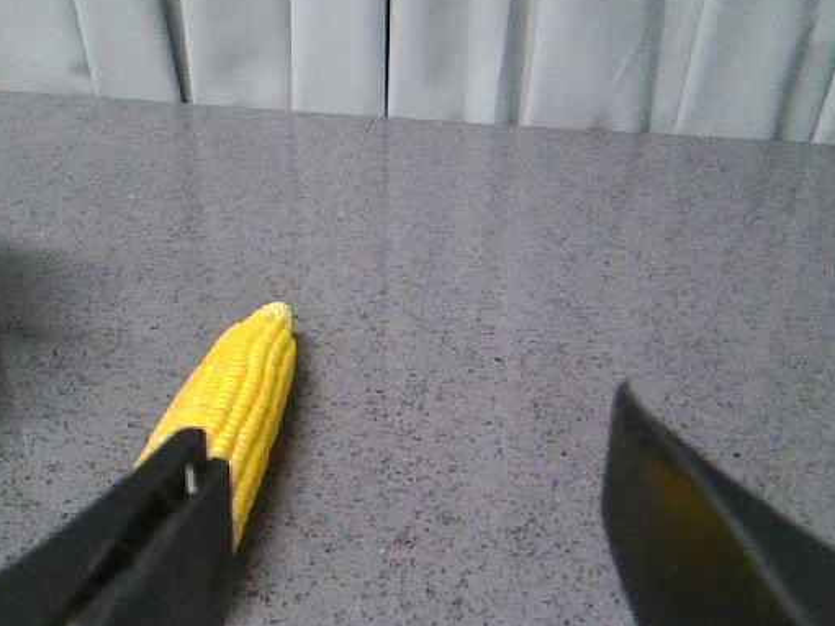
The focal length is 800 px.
From the fingertips, how far forward (along the gripper axis) is the corn located at x=233, y=399? 8.1 inches
Sideways move to line up with the corn located at x=233, y=399, please. 3.0 inches to the left
